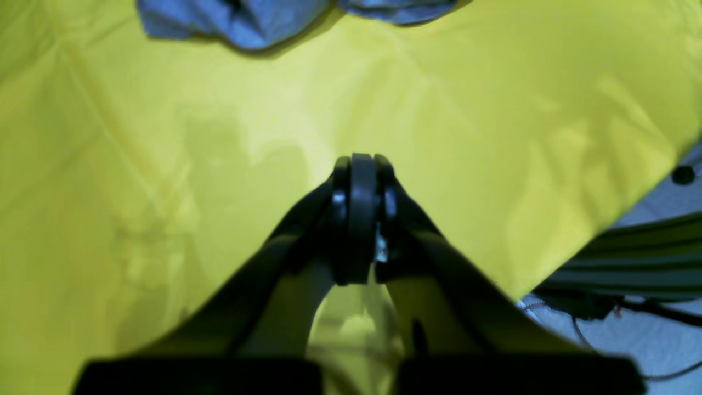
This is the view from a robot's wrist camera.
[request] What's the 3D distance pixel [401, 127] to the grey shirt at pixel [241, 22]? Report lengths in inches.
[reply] About 6.2 in.
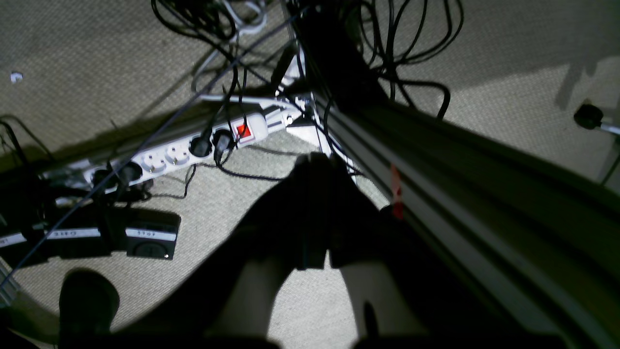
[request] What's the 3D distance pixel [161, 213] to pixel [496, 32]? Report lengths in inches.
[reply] About 24.6 in.
